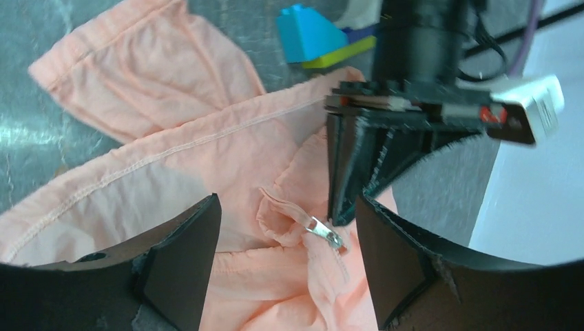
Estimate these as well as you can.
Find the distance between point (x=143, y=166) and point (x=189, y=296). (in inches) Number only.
5.7
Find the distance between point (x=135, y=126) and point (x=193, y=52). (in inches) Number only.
2.6
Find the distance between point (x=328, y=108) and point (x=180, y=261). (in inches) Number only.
6.4
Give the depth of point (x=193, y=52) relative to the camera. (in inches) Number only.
8.5
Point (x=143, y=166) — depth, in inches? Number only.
8.6
